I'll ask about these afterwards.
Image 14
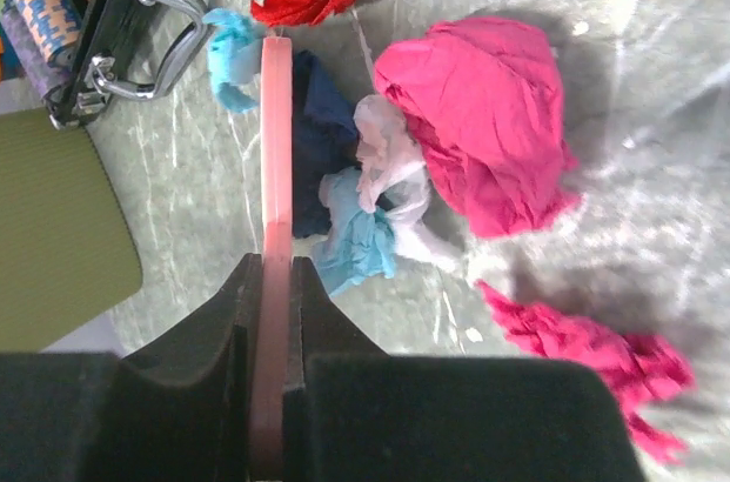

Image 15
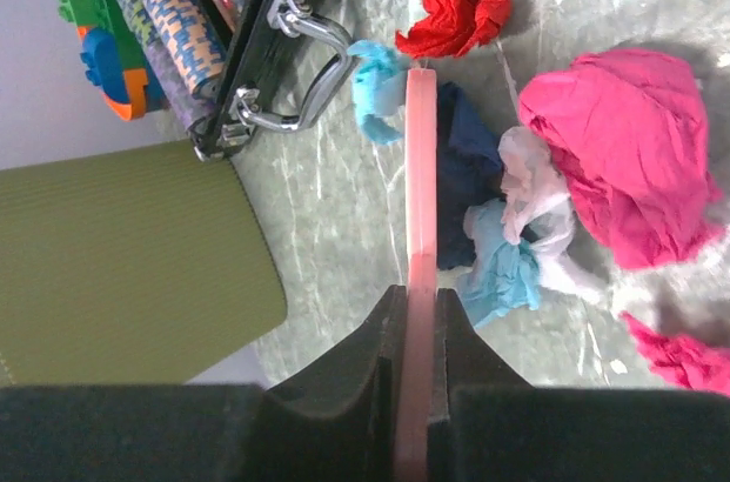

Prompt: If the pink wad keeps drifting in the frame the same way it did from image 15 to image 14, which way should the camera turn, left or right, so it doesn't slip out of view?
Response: Left

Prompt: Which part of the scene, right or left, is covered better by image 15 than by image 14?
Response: Left

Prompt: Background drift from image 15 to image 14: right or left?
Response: Left

